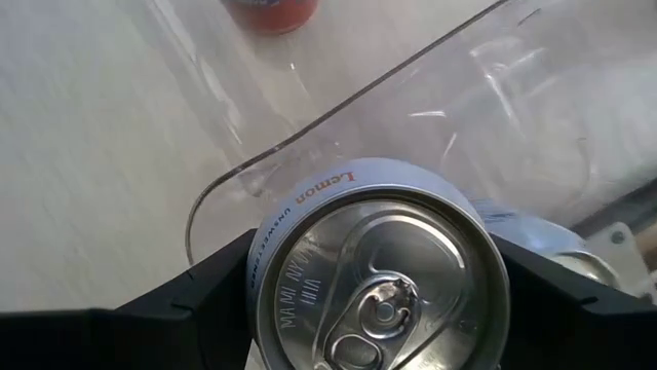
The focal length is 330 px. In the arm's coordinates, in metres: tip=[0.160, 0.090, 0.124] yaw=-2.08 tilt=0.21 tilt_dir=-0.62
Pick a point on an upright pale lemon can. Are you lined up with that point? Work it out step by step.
Upright pale lemon can: pixel (375, 278)
Going straight down, the gripper lands at: (366, 242)
Error right in the image ~ -0.003 m
Error up in the image ~ 0.003 m
Image right, in the arm's axes = (cos(yaw), sin(yaw)) = (cos(-2.08), sin(-2.08)) = (-0.487, -0.873)
Image up, in the arm's axes = (-sin(yaw), cos(yaw)) = (0.873, -0.487)
Move = error right * image right + error up * image up = -0.003 * (-0.487, -0.873) + 0.003 * (0.873, -0.487) = (0.004, 0.001) m
Goal = tip + move = (0.160, 0.090) + (0.004, 0.001) = (0.164, 0.091) m
Length of the move = sqrt(0.004**2 + 0.001**2) = 0.004 m
Lined up (within 0.02 m)? 0.004 < 0.02, so yes
